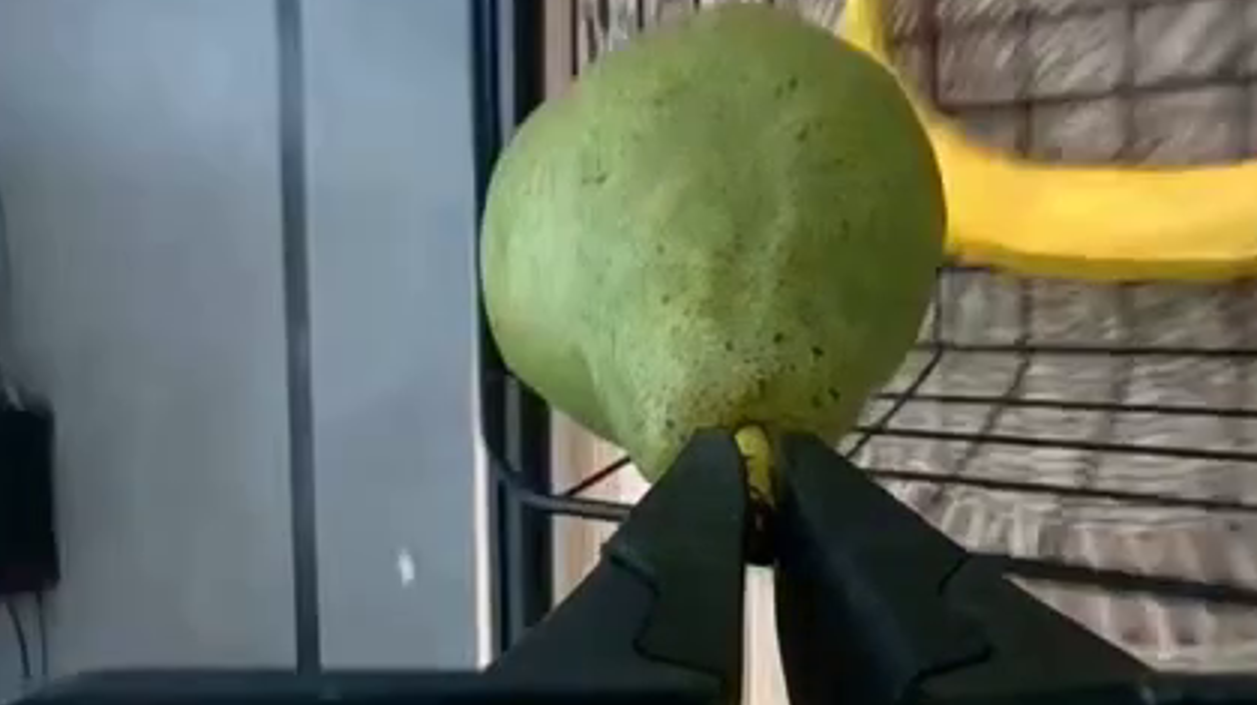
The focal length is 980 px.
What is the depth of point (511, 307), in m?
0.14
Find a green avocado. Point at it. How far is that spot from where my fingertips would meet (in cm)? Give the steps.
Where the fingertips would meet: at (774, 481), depth: about 11.0 cm
Green avocado: at (715, 238), depth: about 12.0 cm
Ahead = object depth - fingertip depth = 12.0 - 11.0 = 1.0 cm
Right of the fingertips: about -0.6 cm
Down from the fingertips: about -2.8 cm
Straight-line distance = sqrt(ahead^2 + right^2 + down^2) = sqrt(1.0^2 + (-0.6)^2 + (-2.8)^2) = 3.0 cm
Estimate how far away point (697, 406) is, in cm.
11.4
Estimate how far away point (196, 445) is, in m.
2.00
